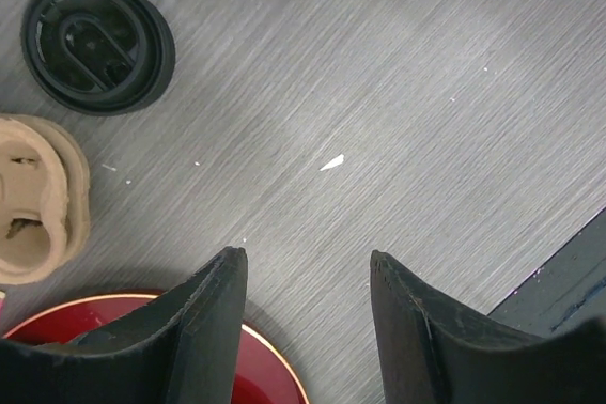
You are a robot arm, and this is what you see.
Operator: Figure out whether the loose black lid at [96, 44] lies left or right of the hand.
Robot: left
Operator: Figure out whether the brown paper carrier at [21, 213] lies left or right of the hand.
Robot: left
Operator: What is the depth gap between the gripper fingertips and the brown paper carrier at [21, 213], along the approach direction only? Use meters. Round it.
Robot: 0.10 m
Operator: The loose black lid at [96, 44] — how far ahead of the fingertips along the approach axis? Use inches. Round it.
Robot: 6 in
